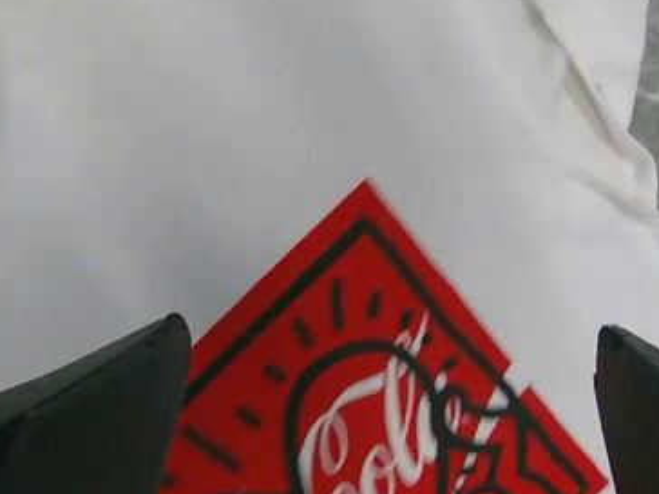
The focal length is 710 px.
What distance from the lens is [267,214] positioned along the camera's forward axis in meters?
0.295

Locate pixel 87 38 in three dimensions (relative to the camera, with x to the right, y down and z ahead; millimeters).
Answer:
(-82, -72, 256)

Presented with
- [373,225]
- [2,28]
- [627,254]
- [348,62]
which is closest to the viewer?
[2,28]

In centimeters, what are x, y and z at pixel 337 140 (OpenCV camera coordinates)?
(0.4, -4.5, 30.0)

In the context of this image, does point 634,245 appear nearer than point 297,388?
No

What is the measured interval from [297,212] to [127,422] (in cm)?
18.3

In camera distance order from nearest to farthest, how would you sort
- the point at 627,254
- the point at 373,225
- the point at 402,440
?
1. the point at 373,225
2. the point at 402,440
3. the point at 627,254

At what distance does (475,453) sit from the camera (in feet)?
1.201

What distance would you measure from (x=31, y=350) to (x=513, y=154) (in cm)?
22.3

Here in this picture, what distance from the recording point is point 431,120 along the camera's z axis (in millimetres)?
315

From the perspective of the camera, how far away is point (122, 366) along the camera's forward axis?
12.1 cm

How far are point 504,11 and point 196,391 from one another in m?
0.215

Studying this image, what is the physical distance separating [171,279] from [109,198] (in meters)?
0.039

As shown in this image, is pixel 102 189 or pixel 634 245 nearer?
pixel 102 189

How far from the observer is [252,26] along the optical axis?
276mm

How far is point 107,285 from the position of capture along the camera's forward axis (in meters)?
0.276

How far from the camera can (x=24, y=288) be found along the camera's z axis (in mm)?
265

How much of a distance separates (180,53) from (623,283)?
0.266 metres

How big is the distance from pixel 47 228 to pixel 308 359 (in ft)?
0.387

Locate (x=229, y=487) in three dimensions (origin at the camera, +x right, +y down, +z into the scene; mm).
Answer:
(-43, 105, 313)

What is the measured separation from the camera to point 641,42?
1.163 ft

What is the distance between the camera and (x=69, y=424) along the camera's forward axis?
10.4 centimetres

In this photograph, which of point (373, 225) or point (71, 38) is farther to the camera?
point (373, 225)
